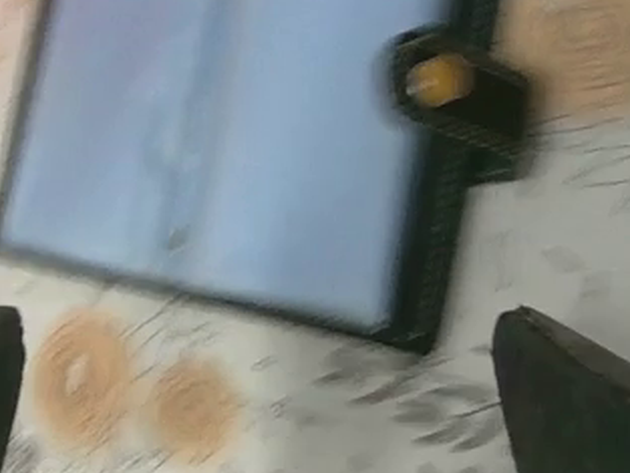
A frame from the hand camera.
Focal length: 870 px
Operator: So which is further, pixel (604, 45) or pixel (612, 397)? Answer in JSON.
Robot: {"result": "pixel (604, 45)"}
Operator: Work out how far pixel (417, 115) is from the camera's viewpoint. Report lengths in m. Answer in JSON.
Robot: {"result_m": 0.174}
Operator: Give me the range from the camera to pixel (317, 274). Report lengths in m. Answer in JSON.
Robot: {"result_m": 0.212}
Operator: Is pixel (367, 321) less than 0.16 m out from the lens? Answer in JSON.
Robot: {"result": false}
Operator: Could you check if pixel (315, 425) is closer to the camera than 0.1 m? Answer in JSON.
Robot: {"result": false}
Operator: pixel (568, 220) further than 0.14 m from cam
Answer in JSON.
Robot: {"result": true}
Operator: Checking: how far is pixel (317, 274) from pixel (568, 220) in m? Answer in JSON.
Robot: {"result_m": 0.059}
